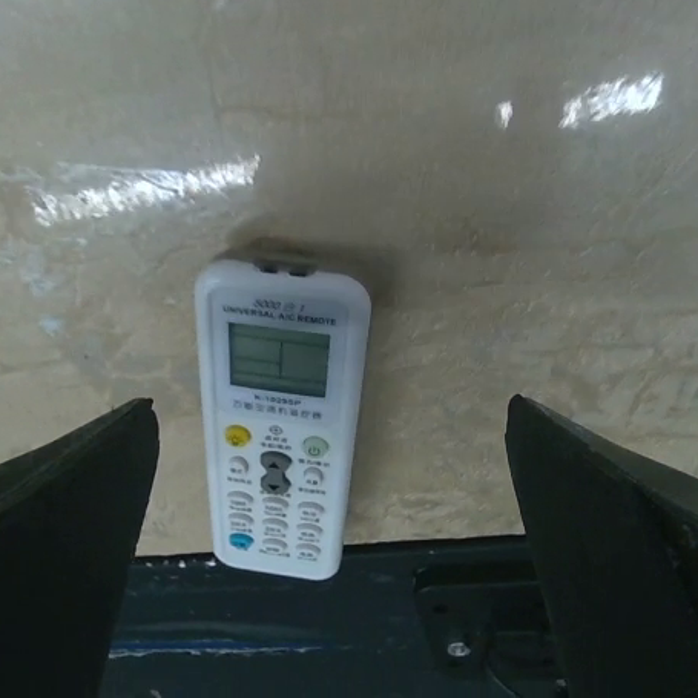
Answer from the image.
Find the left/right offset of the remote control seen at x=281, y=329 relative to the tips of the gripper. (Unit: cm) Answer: 1.4 to the left
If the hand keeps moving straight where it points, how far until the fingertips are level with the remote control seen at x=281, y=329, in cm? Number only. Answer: 2.7
